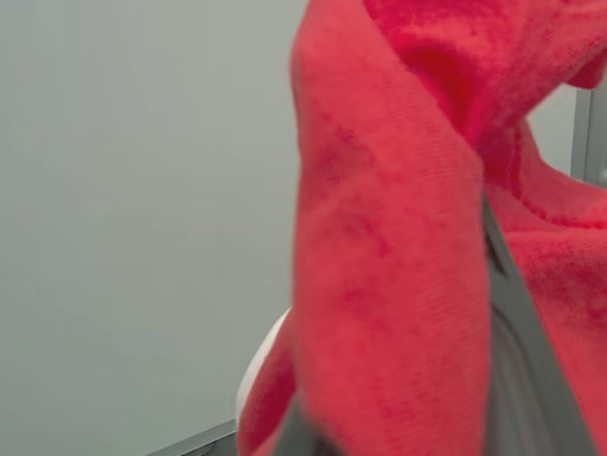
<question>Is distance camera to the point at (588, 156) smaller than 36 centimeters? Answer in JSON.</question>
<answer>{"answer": false}</answer>
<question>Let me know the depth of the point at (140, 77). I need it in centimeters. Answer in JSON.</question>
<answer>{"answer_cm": 51.2}</answer>
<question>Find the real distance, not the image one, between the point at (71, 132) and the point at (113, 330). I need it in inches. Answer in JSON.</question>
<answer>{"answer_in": 8.0}</answer>
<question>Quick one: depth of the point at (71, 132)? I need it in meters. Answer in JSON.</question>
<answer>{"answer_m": 0.515}</answer>
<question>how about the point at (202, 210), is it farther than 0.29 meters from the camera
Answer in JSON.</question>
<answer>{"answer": true}</answer>
